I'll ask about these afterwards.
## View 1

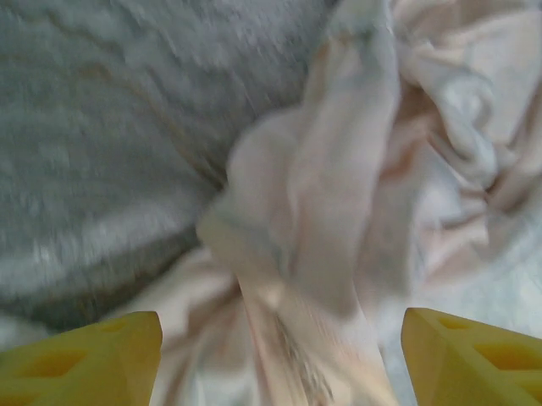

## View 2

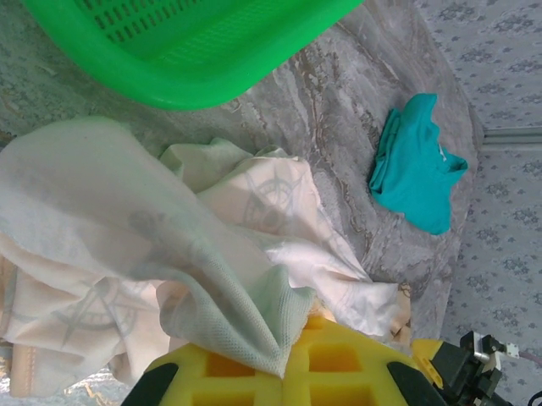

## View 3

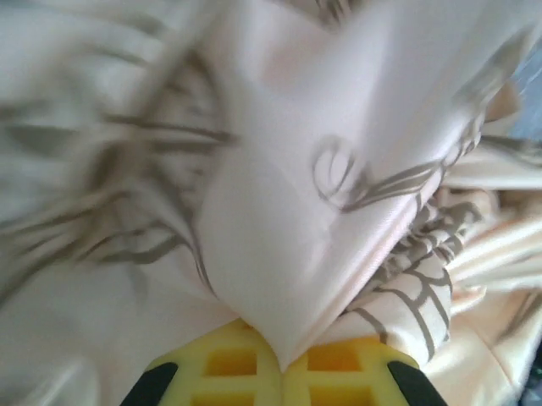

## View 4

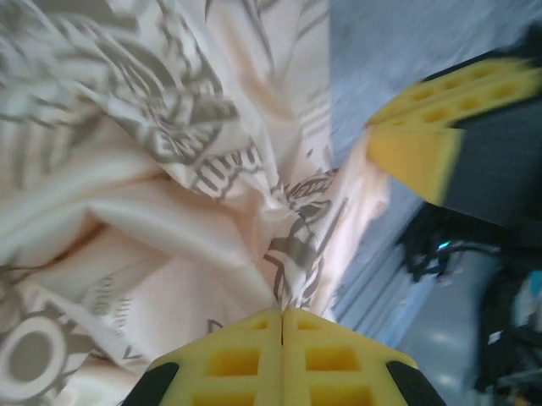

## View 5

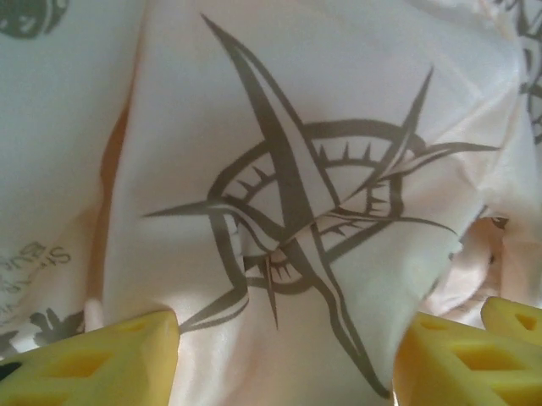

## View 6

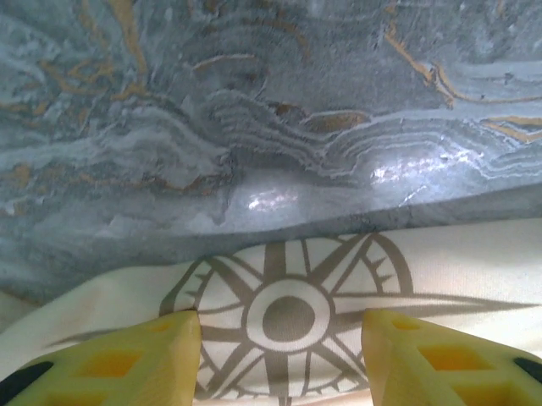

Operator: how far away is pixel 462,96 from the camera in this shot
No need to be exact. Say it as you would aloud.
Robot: eight centimetres
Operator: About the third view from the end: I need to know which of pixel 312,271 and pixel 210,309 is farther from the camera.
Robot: pixel 210,309
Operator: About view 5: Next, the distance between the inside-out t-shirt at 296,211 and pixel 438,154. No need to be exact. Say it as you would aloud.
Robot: four centimetres
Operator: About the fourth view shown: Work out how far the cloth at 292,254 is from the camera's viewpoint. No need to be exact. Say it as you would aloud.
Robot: eleven centimetres
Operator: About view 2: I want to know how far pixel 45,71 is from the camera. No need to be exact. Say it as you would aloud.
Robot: twenty centimetres
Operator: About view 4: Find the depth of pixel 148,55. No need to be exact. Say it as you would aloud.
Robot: twelve centimetres
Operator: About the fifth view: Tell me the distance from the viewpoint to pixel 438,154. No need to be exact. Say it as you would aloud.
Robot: nine centimetres
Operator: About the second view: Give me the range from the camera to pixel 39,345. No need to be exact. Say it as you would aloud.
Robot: nineteen centimetres
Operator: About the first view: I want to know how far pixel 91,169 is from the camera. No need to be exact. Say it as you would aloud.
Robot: thirteen centimetres
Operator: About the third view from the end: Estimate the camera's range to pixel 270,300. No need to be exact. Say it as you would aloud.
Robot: eleven centimetres
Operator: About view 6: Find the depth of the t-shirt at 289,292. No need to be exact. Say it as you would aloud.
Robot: nine centimetres
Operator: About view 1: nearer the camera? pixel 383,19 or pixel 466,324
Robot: pixel 466,324
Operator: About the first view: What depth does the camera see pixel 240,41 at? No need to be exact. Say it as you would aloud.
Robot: fourteen centimetres
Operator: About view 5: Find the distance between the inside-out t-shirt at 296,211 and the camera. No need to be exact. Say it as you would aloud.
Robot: eight centimetres
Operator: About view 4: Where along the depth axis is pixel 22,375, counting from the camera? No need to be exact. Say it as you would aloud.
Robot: eleven centimetres
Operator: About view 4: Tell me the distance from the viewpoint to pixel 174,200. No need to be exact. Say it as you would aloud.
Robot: thirteen centimetres
